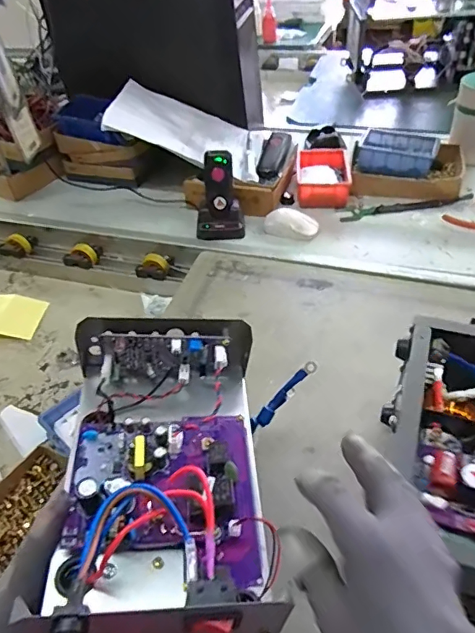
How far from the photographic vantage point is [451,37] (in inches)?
48.81

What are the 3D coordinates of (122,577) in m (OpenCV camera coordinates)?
(-0.077, 0.176, 0.326)

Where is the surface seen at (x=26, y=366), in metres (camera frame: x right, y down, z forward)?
(-0.335, 0.079, 0.768)

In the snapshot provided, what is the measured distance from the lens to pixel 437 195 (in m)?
0.88

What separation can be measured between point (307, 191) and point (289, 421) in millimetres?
475

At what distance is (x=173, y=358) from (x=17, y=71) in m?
1.06

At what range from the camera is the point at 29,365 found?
77.0 cm

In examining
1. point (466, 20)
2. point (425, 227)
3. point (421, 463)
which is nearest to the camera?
point (421, 463)

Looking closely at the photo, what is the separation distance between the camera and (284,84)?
1.59 meters

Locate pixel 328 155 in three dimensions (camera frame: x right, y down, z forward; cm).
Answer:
(18.1, -32.2, 96.9)

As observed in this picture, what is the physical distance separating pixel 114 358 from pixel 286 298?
0.35 metres

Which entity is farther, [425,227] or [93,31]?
[93,31]

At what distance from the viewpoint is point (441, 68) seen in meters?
1.32

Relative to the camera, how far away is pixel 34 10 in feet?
3.80

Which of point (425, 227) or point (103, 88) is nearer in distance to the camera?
point (425, 227)

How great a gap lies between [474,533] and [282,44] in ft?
5.58

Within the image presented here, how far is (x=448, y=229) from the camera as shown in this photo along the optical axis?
829mm

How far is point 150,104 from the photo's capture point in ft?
3.10

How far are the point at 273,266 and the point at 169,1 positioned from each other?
1.854 feet

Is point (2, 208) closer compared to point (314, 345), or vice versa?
point (314, 345)

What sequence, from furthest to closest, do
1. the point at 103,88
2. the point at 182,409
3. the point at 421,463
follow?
1. the point at 103,88
2. the point at 182,409
3. the point at 421,463

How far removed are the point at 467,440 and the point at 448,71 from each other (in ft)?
3.99

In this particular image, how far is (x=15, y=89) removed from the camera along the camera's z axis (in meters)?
0.76
